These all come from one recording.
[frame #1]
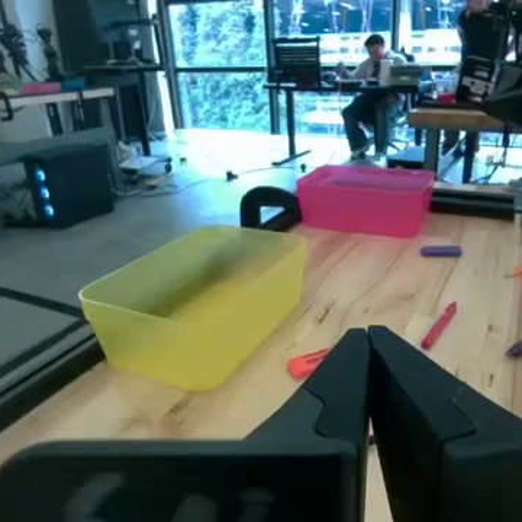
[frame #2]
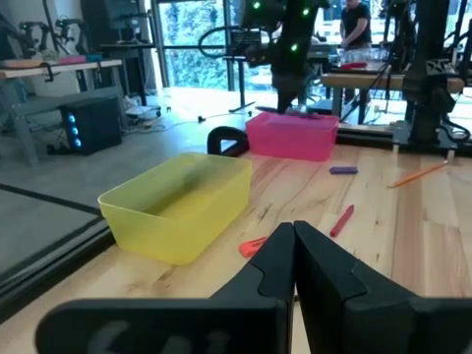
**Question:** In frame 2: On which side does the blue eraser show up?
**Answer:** right

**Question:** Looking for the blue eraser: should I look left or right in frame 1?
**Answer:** right

